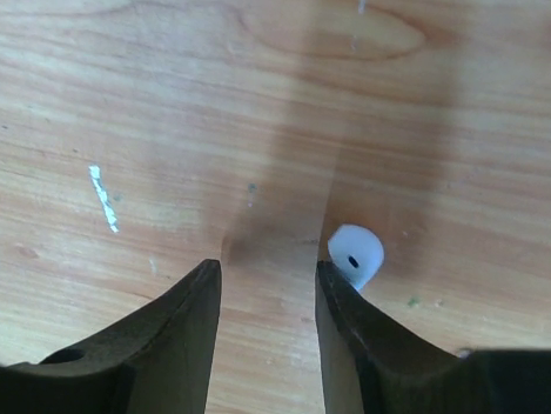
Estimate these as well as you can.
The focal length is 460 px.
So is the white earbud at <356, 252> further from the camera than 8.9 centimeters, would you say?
Yes
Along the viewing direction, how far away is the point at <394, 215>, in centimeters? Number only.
13
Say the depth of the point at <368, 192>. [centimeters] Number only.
13
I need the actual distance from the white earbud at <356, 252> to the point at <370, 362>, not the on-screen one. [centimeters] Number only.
7
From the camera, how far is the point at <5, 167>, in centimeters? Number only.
15
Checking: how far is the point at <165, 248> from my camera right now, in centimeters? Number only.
16
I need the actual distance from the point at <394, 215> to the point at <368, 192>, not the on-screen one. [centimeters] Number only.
1
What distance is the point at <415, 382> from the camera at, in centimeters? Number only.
4
